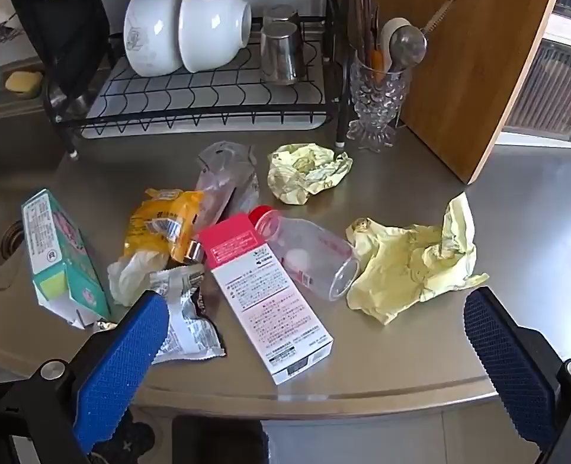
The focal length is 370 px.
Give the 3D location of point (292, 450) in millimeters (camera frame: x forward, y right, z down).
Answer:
(958, 10, 662)

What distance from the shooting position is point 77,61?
47.0cm

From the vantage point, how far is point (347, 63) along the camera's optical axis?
381 millimetres

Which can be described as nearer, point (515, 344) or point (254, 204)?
point (515, 344)

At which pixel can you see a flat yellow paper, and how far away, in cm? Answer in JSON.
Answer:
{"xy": [410, 266], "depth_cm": 34.0}

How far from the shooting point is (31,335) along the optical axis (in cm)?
34.7

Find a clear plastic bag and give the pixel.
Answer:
(229, 174)

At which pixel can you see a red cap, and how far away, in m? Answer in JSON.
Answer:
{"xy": [262, 212], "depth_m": 0.381}

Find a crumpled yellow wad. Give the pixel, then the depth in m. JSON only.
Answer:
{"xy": [309, 168], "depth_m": 0.406}

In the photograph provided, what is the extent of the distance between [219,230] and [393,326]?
7.71 inches

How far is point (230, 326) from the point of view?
35.8 centimetres

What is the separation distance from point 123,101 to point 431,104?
1.472ft

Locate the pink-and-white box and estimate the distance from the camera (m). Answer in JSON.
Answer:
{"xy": [270, 296], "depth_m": 0.310}

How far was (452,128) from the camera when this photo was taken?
411mm

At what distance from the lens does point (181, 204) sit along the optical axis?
0.35 meters

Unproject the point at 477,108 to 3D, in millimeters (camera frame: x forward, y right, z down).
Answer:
(357, 219, -138)

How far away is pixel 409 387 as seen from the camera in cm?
31.4

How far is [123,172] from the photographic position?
471mm

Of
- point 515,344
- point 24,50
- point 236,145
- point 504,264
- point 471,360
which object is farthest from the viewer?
point 24,50

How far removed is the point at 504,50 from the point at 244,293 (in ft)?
1.13

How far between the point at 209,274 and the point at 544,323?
0.38 m

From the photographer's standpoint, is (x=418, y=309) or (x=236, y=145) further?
(x=236, y=145)
